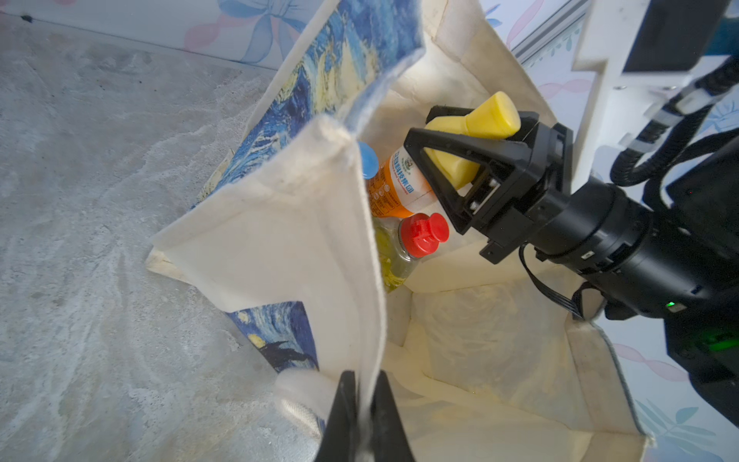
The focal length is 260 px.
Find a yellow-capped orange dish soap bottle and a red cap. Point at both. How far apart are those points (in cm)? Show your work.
Yellow-capped orange dish soap bottle: pixel (401, 195), depth ≈ 21.8 cm
Red cap: pixel (424, 230), depth ≈ 18.5 cm
Difference in the image plane ≈ 3.1 cm
Depth difference = 21.8 - 18.5 = 3.3 cm
Distance = sqrt(difference in the image plane^2 + depth difference^2) = sqrt(3.1^2 + 3.3^2) = 4.5 cm
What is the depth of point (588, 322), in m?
0.23
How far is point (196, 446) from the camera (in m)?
0.23
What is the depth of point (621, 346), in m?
0.50
